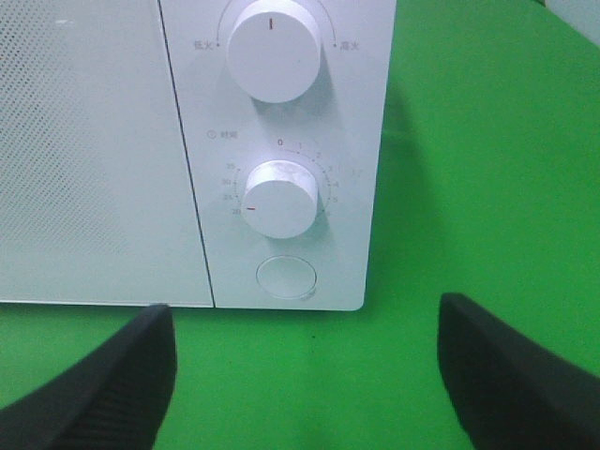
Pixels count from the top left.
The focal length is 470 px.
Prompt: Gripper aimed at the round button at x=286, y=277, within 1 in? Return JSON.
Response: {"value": false}

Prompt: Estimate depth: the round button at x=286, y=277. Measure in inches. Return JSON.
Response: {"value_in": 10.9}

